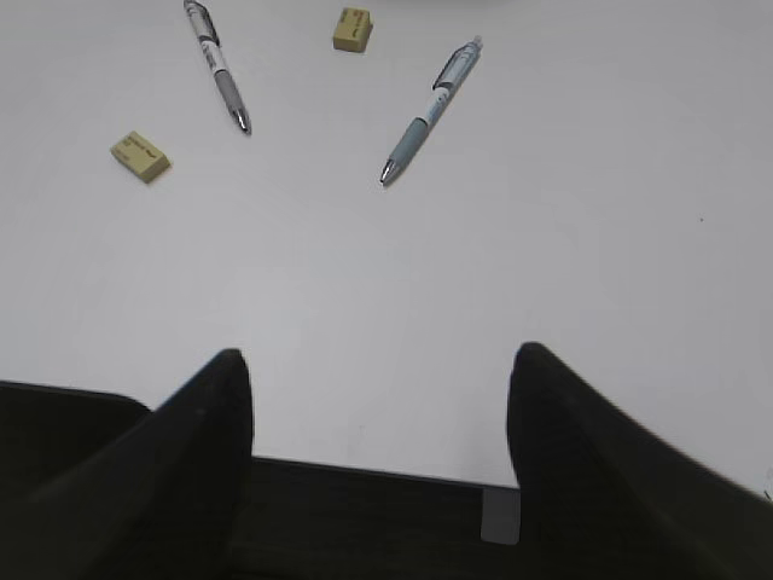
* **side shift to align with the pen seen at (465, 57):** right 2.6 in
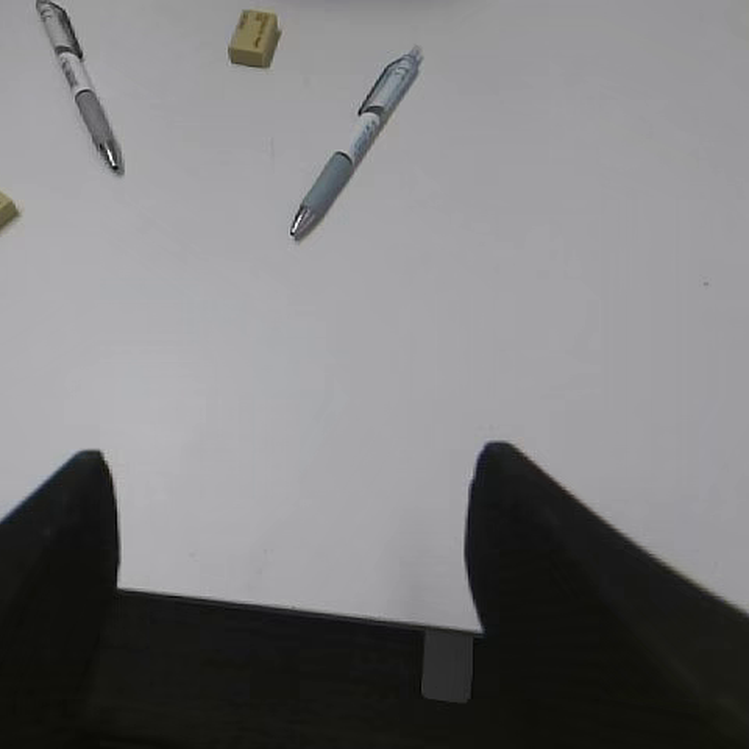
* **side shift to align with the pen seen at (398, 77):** right 2.5 in
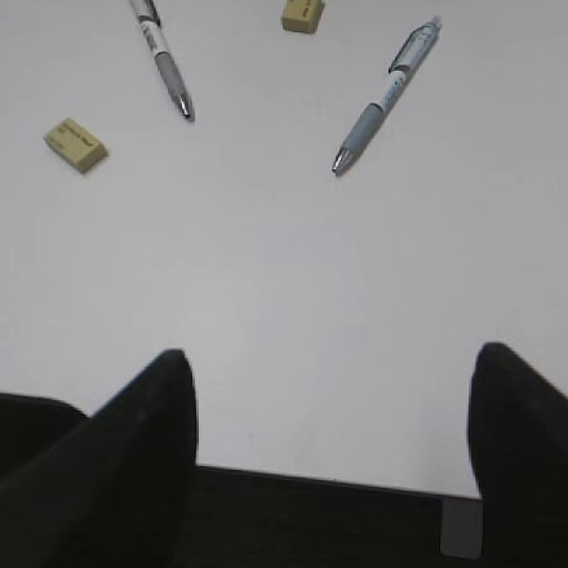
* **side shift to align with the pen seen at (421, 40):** right 2.5 in
